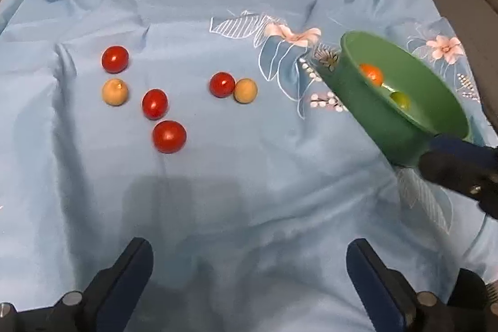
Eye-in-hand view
Prompt: open gripper how much for the red tomato near (167, 136)? Answer in meters.
Response: 0.029

Prompt: In three-dimensional space, how far apart are the red tomato near (167, 136) and the blue flowered cloth near (21, 183)? Answer in meters.
Response: 0.136

Prompt: How far from the camera would you say the blue flowered cloth near (21, 183) is? Answer in meters.
Response: 0.169

Prompt: Camera distance of the red tomato near (167, 136)? Answer in meters.
Response: 0.219

